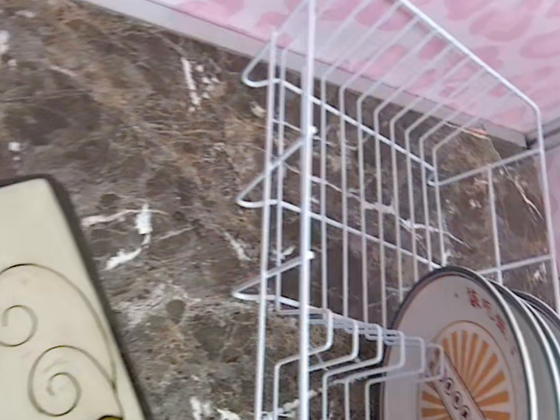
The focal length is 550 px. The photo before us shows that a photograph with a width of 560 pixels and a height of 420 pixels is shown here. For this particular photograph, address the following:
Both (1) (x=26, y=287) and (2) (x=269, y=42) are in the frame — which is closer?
(1) (x=26, y=287)

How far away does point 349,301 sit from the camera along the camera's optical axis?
51.0 cm

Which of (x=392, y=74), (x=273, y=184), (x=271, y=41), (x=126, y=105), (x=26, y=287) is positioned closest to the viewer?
(x=26, y=287)

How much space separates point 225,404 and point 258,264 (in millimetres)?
112

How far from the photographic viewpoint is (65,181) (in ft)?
1.19

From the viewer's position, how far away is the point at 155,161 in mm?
414

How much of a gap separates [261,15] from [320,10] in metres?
0.05

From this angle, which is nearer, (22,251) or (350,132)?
(22,251)

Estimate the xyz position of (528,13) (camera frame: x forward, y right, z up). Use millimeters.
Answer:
(620, 258, 189)

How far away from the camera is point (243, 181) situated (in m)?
0.47

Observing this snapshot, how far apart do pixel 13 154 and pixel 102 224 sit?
0.07 m

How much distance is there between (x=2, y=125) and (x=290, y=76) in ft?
0.94

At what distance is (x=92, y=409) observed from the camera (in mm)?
293

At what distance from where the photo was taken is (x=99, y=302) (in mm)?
307

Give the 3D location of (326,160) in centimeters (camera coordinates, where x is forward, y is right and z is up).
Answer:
(54.9, 4.3, 4.2)

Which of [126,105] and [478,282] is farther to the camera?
[126,105]

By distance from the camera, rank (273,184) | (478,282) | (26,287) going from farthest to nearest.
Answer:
(273,184)
(478,282)
(26,287)

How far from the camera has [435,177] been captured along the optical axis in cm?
66.7

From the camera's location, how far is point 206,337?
0.40 metres

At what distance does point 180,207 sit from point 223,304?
0.08 m

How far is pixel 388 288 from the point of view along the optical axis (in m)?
0.55

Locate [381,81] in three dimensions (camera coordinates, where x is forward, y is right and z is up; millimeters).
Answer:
(661, 114, 135)

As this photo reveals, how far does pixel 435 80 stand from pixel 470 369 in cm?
40.3
